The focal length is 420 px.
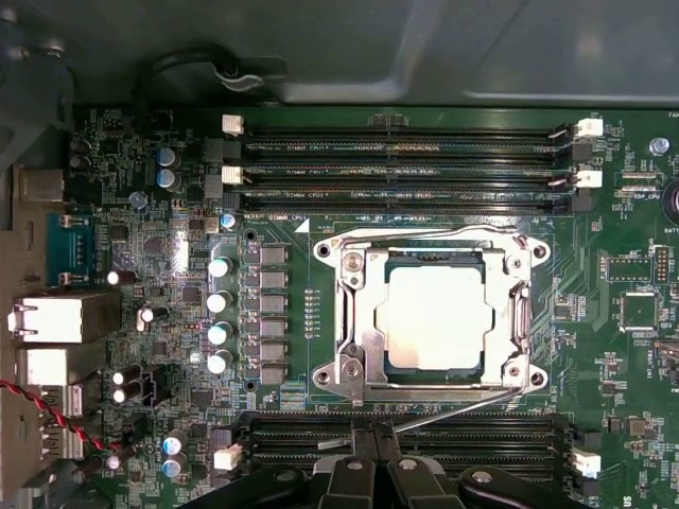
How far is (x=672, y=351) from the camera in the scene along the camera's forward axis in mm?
177

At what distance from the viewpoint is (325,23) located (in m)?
0.127

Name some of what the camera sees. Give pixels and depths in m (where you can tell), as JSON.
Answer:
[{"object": "thin wire locking lever", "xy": [456, 411]}, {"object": "metal cpu cover", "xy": [360, 319], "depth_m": 0.178}, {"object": "green motherboard", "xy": [605, 362], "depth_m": 0.184}, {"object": "silvery cpu", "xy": [435, 316], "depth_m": 0.176}]

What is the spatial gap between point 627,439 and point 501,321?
8.1cm

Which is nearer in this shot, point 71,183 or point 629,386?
point 71,183

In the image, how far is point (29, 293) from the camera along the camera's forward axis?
0.533 feet

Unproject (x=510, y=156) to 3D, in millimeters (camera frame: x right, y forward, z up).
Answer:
(74, 179, 44)

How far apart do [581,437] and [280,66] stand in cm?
18.7

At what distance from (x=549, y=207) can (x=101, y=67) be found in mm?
184

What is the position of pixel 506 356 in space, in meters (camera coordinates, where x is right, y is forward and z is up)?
(0.071, 0.177, -0.041)

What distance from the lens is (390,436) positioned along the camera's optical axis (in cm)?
13.3

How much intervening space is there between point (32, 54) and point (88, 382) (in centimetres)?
12.5

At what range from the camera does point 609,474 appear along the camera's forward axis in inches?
7.28

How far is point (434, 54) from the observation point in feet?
0.464

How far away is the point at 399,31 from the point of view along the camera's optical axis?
0.423ft

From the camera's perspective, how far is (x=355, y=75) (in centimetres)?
16.3
